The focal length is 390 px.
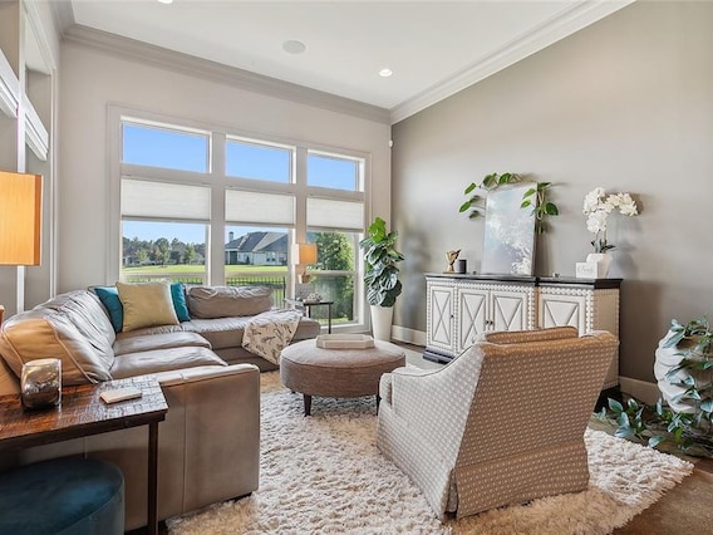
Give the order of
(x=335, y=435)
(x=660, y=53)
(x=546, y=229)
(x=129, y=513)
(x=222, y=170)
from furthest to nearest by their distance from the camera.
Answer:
(x=222, y=170)
(x=546, y=229)
(x=660, y=53)
(x=335, y=435)
(x=129, y=513)

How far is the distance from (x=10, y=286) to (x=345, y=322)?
4.11 m

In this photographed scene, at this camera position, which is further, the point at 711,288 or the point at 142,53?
the point at 142,53

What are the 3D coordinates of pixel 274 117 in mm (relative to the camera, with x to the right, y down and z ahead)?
(-1092, -1999, 5203)

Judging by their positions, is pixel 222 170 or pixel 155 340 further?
pixel 222 170

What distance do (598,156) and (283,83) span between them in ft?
12.6

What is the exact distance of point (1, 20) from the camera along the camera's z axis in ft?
7.68

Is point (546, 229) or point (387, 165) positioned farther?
point (387, 165)

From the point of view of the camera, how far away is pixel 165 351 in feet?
9.47

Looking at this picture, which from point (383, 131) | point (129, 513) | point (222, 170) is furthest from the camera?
point (383, 131)

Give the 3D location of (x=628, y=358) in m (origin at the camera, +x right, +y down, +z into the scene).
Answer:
(2.32, 0.78, 3.30)

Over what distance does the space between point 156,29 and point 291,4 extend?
1544 mm

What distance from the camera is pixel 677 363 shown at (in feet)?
8.06

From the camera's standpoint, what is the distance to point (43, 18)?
3.13 meters

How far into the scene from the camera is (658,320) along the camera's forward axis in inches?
123

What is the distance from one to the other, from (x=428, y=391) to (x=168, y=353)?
1.94 m

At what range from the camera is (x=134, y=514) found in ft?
5.25

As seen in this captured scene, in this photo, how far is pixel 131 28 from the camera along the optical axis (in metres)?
4.02

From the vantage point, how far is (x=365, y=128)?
5.91 m

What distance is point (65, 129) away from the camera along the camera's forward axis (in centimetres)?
405

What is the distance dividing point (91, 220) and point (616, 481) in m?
4.99

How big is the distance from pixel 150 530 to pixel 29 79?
388 centimetres

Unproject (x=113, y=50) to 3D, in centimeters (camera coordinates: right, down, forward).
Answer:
(-261, -233, 421)
